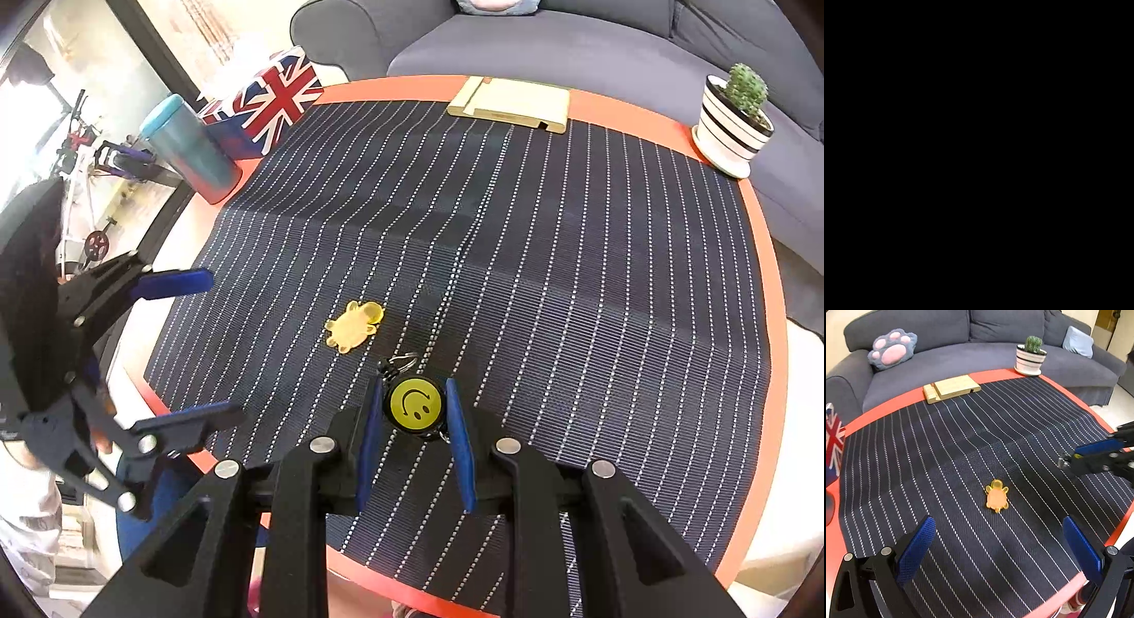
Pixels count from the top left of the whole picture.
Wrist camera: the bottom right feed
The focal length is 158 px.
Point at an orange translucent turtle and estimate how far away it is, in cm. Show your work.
Pixel: (996, 496)
Endpoints: (996, 479), (996, 513)
Span in the image = 513 - 479 = 34 px
Physical span ≈ 4.4 cm
Depth = focal length · physical span / span in the image = 158 · 4.4 / 34 = 20.4 cm
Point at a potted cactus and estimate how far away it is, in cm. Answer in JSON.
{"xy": [1030, 358], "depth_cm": 36.0}
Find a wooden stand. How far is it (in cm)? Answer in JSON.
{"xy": [951, 387], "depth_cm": 31.1}
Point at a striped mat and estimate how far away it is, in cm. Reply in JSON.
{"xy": [945, 454], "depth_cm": 22.5}
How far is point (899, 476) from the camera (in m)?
0.198
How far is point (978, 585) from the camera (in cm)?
14.3
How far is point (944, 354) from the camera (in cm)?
58.9
